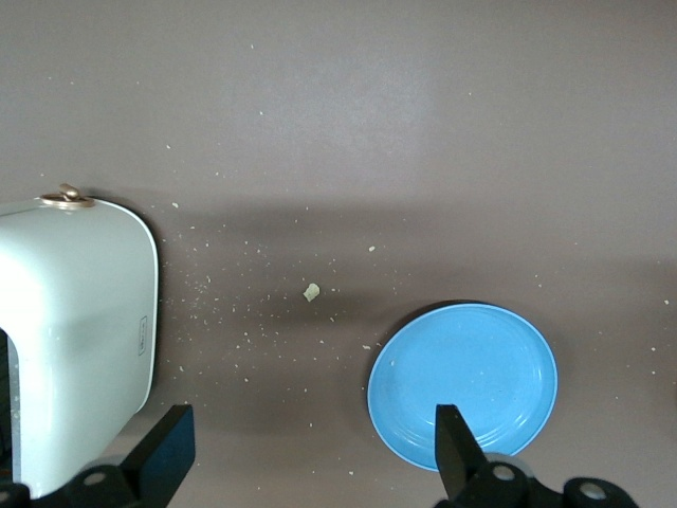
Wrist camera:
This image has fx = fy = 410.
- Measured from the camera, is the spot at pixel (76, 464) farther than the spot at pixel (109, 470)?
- Yep
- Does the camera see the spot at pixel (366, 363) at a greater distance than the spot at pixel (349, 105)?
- Yep
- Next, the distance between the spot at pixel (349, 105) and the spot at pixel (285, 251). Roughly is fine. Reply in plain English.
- Roughly 152 millimetres in a straight line.
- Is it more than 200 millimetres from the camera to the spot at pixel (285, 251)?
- Yep
